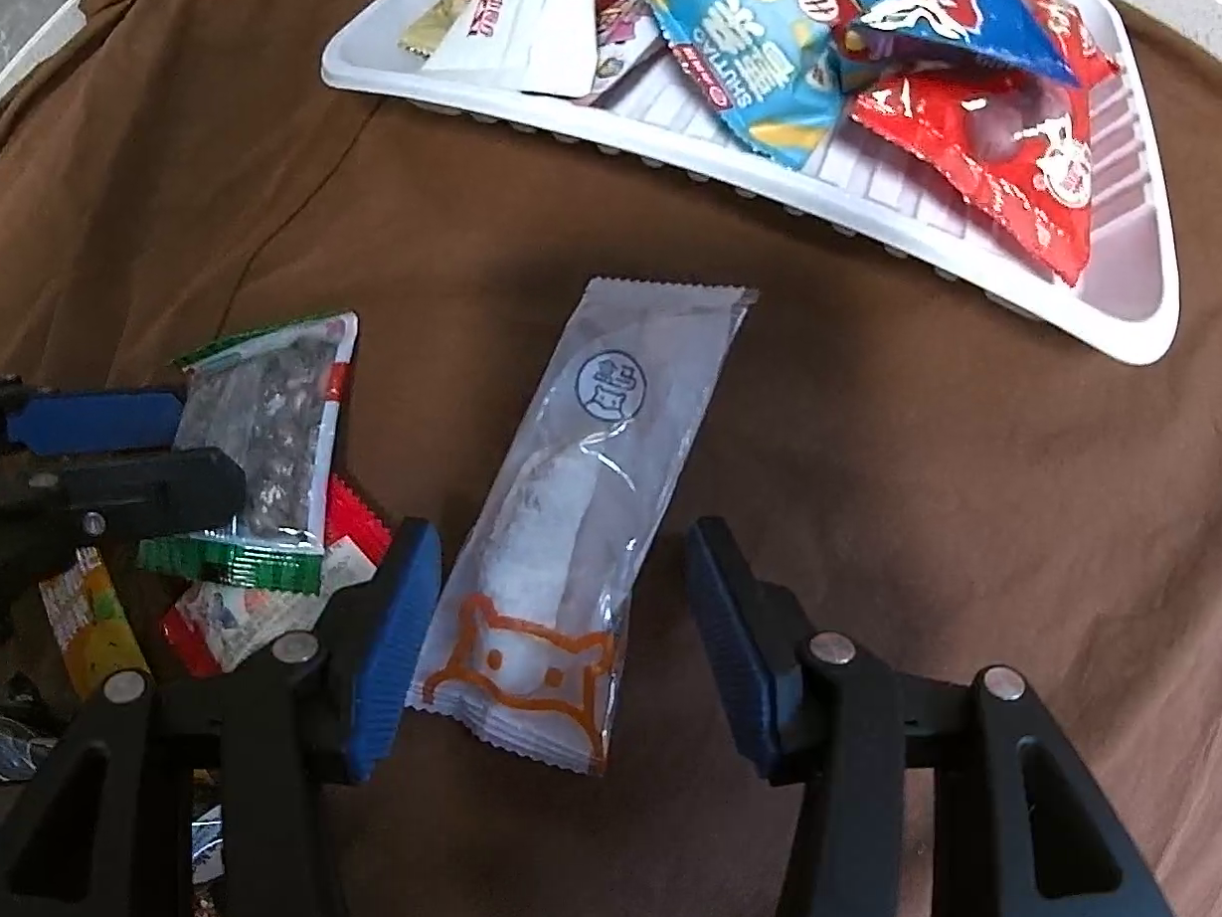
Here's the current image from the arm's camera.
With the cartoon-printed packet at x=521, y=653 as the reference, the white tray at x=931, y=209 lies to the right in the picture.
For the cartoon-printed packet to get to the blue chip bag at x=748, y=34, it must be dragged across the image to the right.
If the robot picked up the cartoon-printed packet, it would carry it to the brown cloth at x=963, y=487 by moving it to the right in the frame.
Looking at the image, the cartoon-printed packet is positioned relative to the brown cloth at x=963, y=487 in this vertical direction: down.
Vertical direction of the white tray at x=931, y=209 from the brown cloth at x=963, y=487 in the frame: up
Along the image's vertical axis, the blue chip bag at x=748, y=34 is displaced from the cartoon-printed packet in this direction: up.
